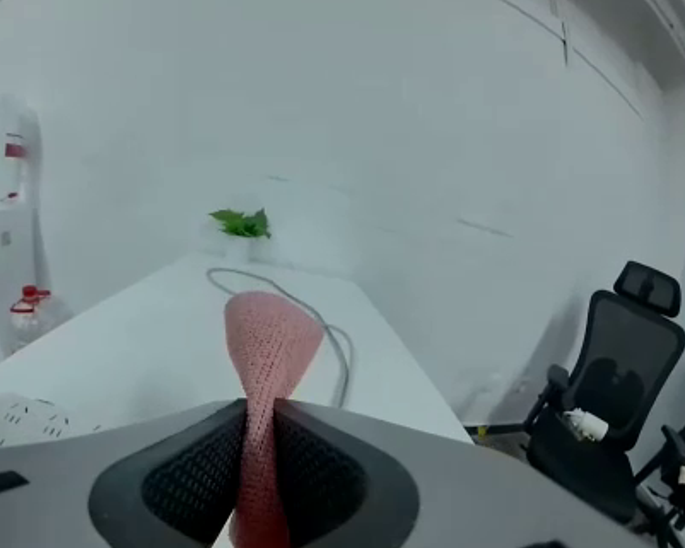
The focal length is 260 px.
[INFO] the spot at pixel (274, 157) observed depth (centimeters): 83.2
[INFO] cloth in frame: 1
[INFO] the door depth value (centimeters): not in the image
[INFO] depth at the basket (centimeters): basket not visible
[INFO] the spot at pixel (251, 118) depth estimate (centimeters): 77.9
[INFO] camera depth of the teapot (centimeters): not in view
